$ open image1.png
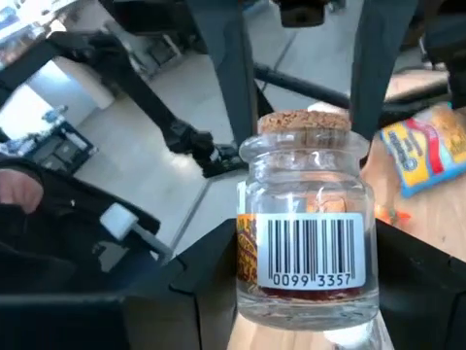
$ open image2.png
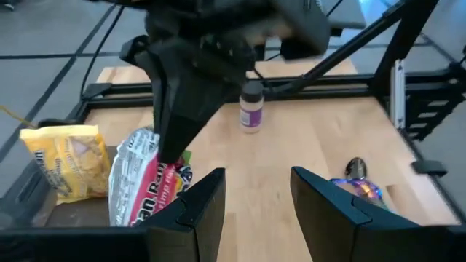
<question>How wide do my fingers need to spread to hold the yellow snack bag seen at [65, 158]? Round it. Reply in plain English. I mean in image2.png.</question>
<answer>The yellow snack bag seen at [65, 158] is roughly 4 in across.</answer>
